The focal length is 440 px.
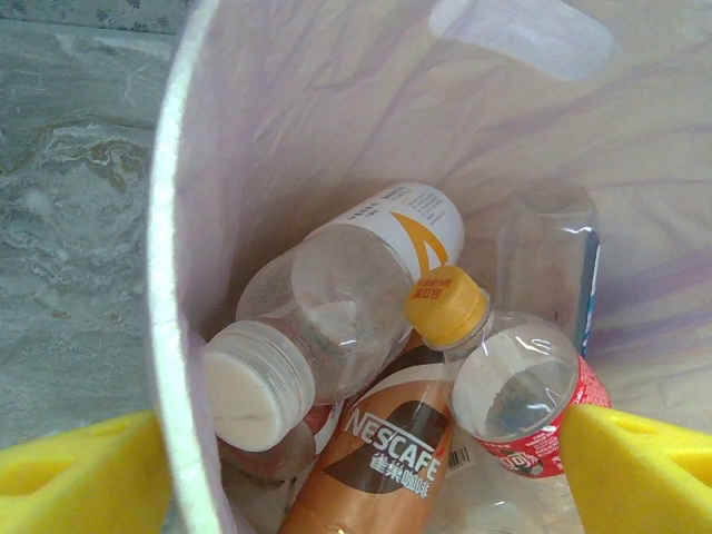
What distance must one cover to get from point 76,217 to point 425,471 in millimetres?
309

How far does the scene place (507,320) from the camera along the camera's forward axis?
17.9 centimetres

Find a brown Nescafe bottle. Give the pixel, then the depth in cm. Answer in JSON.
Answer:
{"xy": [383, 462], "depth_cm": 18.6}

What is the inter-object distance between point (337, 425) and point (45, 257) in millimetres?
253

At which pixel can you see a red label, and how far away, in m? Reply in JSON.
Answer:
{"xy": [541, 448], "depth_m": 0.171}

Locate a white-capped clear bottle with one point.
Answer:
(300, 334)

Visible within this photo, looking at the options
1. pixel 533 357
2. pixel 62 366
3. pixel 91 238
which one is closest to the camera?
pixel 533 357

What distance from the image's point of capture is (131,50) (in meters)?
0.402

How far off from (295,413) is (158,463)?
6.1 cm

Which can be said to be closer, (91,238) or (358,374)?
(358,374)

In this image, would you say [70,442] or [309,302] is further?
[309,302]

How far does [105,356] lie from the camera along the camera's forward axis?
11.89 inches

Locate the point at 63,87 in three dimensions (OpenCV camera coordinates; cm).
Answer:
(-25.0, -15.2, 36.3)

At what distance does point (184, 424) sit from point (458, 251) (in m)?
0.194

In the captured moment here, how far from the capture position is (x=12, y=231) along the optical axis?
1.010 feet

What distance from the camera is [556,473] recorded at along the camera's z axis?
17.8 cm

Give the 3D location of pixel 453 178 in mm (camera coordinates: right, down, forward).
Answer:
(55, -54, 263)

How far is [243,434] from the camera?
0.441 feet

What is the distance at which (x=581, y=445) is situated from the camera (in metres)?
0.084

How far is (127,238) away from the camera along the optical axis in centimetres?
33.8
